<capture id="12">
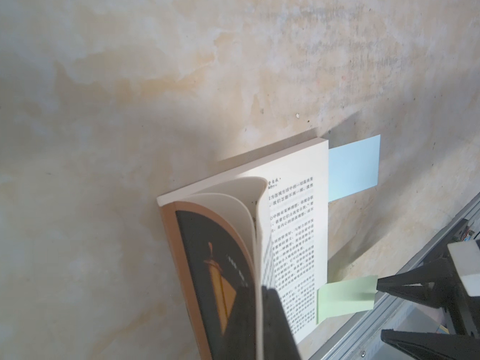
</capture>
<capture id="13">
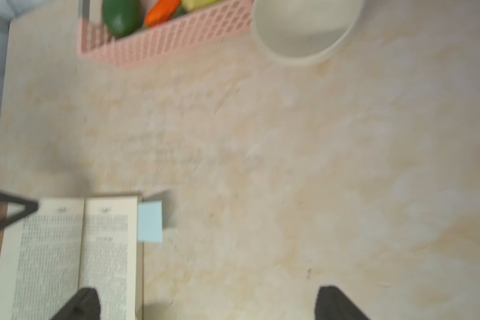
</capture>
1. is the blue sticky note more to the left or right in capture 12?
Right
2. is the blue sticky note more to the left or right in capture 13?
Left
